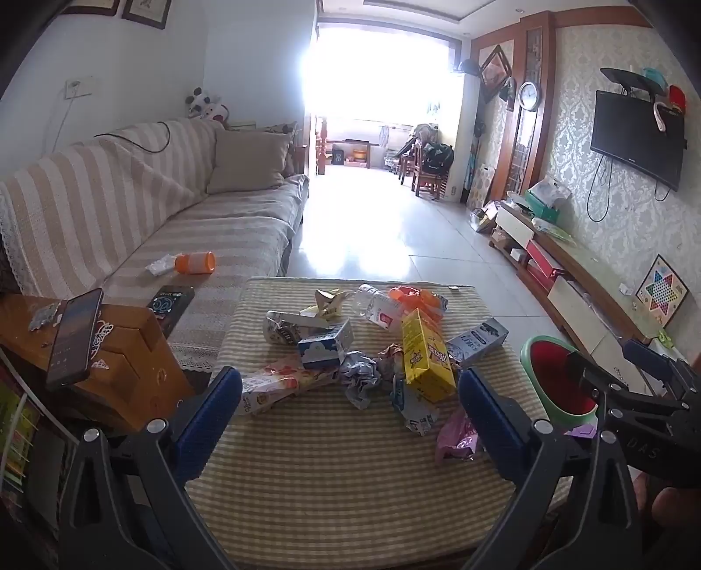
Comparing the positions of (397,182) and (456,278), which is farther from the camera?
(397,182)

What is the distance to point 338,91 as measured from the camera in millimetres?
3320

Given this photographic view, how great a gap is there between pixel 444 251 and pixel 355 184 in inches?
72.30

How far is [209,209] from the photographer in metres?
1.130

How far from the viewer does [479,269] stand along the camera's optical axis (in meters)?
1.689

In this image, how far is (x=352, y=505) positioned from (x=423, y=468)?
0.102 metres

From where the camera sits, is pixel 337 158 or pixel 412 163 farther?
pixel 337 158

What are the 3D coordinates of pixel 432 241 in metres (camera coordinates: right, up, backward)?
(0.619, 0.408, -1.961)

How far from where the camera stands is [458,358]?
39.7 centimetres

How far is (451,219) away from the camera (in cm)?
247.8

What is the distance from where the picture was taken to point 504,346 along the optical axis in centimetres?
46.7

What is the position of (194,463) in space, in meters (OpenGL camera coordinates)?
(-0.050, -0.053, -0.062)

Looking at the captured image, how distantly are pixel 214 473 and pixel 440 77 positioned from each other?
4.274 metres

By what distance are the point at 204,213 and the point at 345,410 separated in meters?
1.130

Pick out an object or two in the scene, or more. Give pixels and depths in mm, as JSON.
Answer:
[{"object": "worktop", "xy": [351, 482], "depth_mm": 264}]

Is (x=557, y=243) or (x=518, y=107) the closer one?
(x=557, y=243)

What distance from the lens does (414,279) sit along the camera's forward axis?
1505mm

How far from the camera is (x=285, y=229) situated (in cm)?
102.2
